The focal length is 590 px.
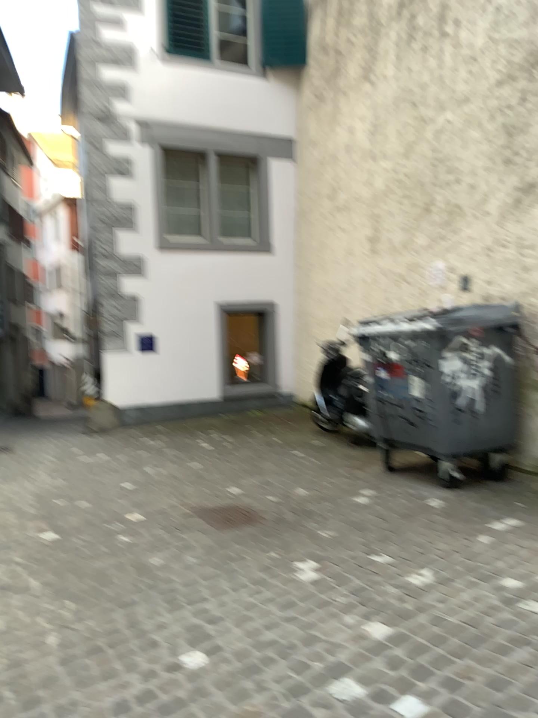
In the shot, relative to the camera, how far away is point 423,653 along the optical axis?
2291 mm

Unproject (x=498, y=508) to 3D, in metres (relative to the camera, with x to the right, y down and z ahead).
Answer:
(1.52, 1.03, 3.91)

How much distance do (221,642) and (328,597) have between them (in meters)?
0.59

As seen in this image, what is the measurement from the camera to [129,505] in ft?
15.0

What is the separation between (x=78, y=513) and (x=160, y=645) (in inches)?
78.6

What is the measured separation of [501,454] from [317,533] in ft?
5.13

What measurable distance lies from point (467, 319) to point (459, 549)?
68.8 inches

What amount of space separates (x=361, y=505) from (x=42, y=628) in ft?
7.36

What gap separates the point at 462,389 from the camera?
428cm

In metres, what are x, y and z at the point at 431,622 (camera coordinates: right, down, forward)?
(0.69, 1.14, 2.51)

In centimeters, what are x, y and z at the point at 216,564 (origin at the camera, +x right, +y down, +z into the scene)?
(-30, 121, 339)

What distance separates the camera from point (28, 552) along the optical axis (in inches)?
146

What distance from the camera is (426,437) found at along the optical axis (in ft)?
14.8

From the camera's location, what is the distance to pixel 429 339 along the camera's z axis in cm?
438

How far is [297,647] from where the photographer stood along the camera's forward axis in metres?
2.40

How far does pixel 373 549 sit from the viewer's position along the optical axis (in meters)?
3.36

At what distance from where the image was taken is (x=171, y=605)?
9.66 ft
